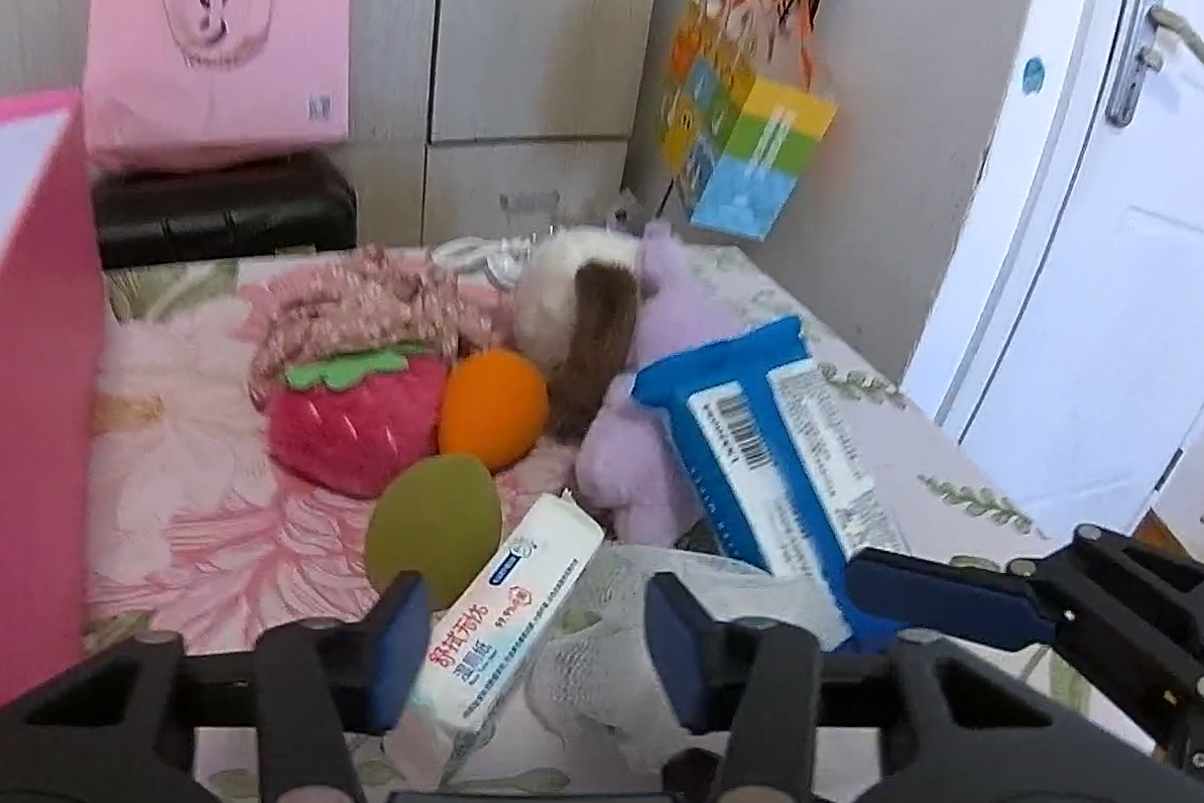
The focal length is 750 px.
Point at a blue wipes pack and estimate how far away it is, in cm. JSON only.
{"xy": [769, 446], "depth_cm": 22.9}
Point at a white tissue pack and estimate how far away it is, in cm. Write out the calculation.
Location: (512, 622)
Endpoints: (446, 612), (523, 665)
Apparent size = √((523 - 446)² + (665 - 612)²) = 93 px
Physical size ≈ 2.2 cm
Distance from the camera = focal length × physical size / apparent size = 750 × 2.2 / 93 = 17.7 cm
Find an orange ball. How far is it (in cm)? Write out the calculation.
Location: (494, 406)
Endpoints: (443, 398), (548, 420)
Apparent size = √((548 - 443)² + (420 - 398)²) = 107 px
Physical size ≈ 3.9 cm
Distance from the camera = focal length × physical size / apparent size = 750 × 3.9 / 107 = 27.3 cm
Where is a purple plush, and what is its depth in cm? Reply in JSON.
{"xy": [632, 470], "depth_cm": 23.8}
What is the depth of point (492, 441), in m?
0.263
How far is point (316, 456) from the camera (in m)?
0.249
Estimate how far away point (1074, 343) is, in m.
0.740
